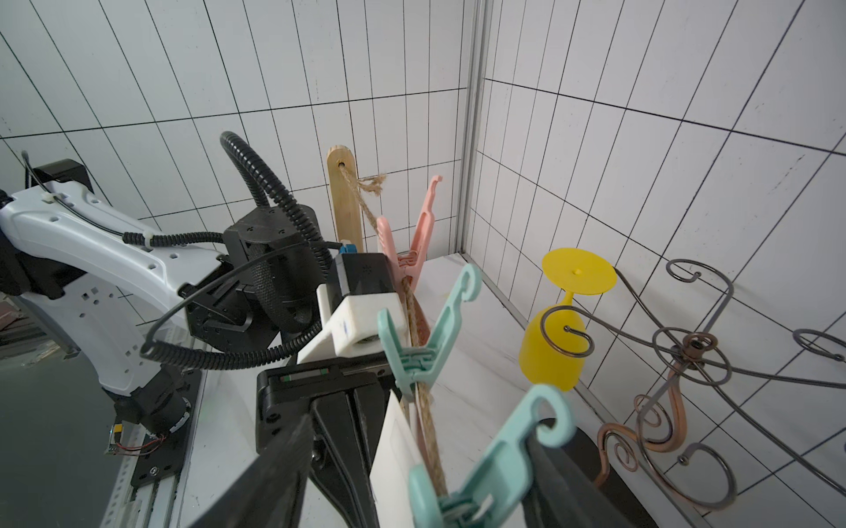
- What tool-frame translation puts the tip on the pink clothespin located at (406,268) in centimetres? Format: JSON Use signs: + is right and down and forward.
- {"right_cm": -0.4, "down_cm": -1.1, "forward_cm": 8.6}
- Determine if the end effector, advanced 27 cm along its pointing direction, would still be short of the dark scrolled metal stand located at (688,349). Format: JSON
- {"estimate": false}
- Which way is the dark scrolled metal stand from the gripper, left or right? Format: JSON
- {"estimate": "right"}
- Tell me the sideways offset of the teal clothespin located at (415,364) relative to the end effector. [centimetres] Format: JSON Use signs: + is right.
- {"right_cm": 0.1}
